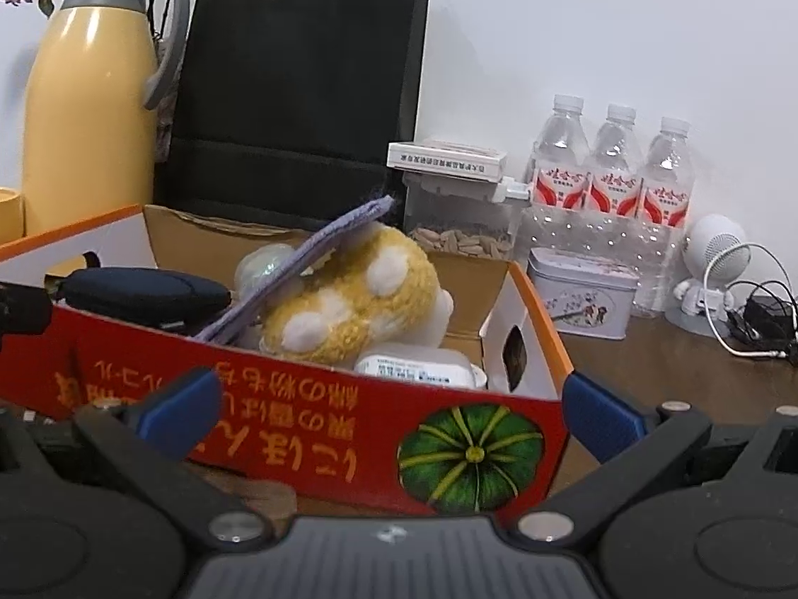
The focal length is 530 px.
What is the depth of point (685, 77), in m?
0.523
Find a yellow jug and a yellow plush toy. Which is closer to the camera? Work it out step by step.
Yellow jug: at (95, 89), depth ≈ 38.7 cm
Yellow plush toy: at (378, 291), depth ≈ 26.3 cm
Compare the depths: 26.3 < 38.7
Answer: yellow plush toy
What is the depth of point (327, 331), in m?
0.257
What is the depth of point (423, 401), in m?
0.192
